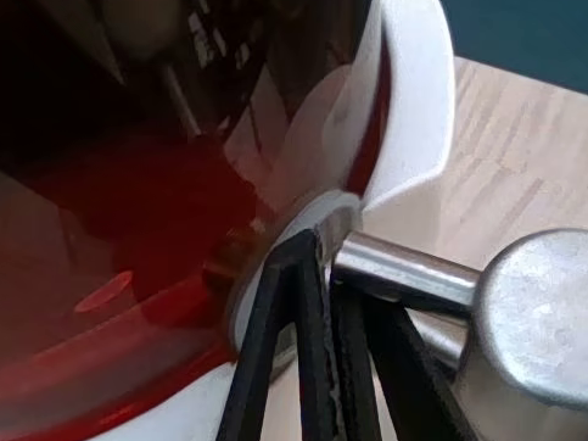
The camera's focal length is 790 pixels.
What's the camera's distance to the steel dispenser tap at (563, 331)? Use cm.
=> 9.9 cm
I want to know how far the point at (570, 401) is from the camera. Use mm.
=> 94 mm
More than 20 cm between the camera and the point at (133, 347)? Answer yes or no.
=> No
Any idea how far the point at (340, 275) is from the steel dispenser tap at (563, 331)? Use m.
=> 0.034 m
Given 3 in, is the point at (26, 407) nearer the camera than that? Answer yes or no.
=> No
